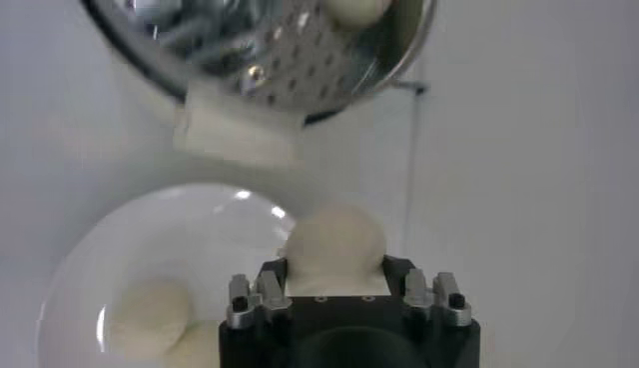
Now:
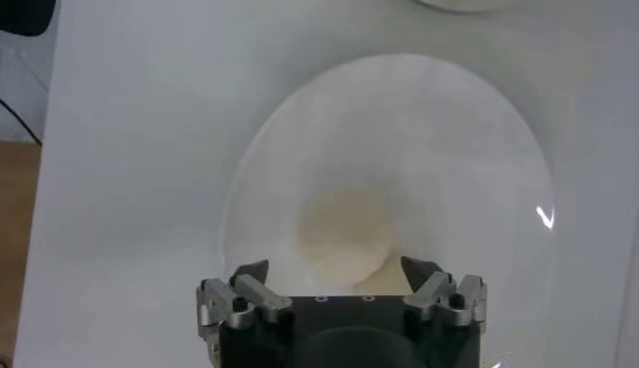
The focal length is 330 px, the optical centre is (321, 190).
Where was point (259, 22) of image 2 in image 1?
[77, 163]
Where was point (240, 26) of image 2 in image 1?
[60, 167]
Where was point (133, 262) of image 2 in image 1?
out of view
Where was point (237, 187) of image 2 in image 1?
[52, 295]
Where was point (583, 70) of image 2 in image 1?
[349, 171]
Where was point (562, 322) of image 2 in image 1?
hidden
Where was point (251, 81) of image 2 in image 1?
[71, 207]
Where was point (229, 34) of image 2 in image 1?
[50, 174]
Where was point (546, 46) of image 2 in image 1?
[319, 157]
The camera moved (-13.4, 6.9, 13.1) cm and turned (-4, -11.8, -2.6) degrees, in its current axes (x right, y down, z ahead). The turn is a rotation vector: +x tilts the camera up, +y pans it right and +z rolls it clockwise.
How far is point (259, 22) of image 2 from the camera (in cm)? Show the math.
In image 1: (77, 163)
Lens distortion: small
Without the rotation = (77, 163) rotated by (4, 11.8, 2.6) degrees = (170, 136)
Parallax in y = 136 - 22 = 114 px
Pixels from centre = 136 - 190 = -54 px
Depth = (focal length * move down - pixels from centre * move ahead) / parallax = (330 * 6.9 - (-54) * 13.1) / 114 = (2277 - (-707.4)) / 114 = 2984.4 / 114 = 26.2 cm
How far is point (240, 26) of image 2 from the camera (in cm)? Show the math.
In image 1: (60, 167)
Lens distortion: small
Without the rotation = (60, 167) rotated by (4, 11.8, 2.6) degrees = (156, 139)
Parallax in y = 139 - 26 = 113 px
Pixels from centre = 139 - 190 = -51 px
Depth = (focal length * move down - pixels from centre * move ahead) / parallax = (330 * 6.9 - (-51) * 13.1) / 113 = (2277 - (-668.1)) / 113 = 2945.1 / 113 = 26.1 cm
